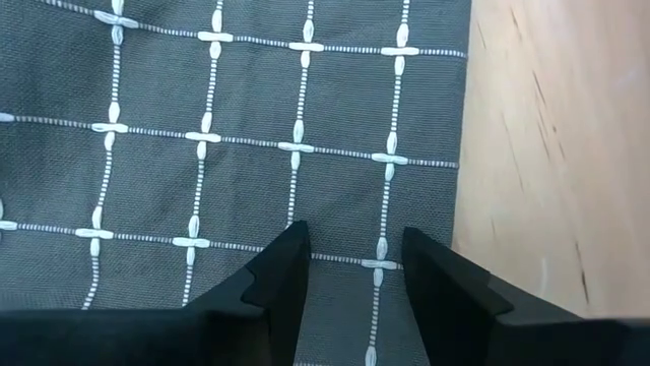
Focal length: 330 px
What's the z-distance of the surface at x=434, y=208 from the camera? Give it in cm.

It's about 10.7 centimeters away.

Depth reading at the surface at x=613, y=244? Give it in cm.

It's 10.1 centimeters away.

How far is the surface at x=348, y=301 away from the surface at x=613, y=244? Give it in cm.

It comes to 8.5 centimeters.

What's the range from the camera to the surface at x=446, y=68? Give it in cm.

Approximately 10.7 centimeters.

Say the depth of the surface at x=414, y=303. Give it in cm.

It's roughly 9.3 centimeters from the lens.

